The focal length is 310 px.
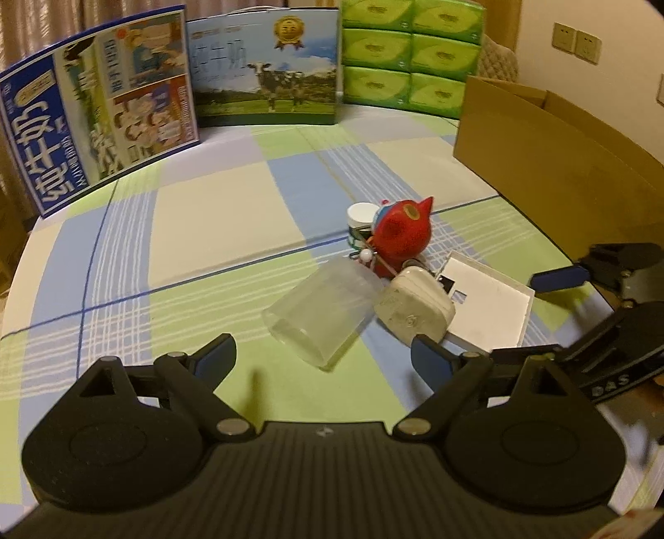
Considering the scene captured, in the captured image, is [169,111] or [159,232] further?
[169,111]

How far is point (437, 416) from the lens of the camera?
64mm

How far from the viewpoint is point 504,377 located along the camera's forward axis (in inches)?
3.29

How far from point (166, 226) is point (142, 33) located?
0.877 ft

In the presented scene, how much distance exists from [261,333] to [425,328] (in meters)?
0.111

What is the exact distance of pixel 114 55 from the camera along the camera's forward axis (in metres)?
0.255

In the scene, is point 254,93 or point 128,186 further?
point 254,93

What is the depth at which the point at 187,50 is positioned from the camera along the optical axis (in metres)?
0.322

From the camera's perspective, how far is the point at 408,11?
401 millimetres

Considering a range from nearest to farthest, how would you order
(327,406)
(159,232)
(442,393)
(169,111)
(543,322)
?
(442,393) → (327,406) → (543,322) → (159,232) → (169,111)

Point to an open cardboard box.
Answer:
(552,166)

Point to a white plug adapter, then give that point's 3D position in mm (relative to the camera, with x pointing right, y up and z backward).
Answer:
[415,309], at (56, -29, -185)

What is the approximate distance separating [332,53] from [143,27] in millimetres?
276

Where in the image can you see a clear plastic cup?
(324,309)

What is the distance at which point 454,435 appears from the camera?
5.4cm

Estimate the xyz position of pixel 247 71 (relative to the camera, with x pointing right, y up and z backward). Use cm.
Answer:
(-12.1, 30.1, -41.0)

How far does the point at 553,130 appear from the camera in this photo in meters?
0.234

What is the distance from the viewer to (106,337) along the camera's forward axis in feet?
0.650

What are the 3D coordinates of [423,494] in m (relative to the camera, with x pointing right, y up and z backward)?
(0.017, -0.040, -0.040)

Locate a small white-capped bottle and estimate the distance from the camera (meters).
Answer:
(360, 220), 0.257 meters

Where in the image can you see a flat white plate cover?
(490, 305)

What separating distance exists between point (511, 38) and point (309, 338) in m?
1.101
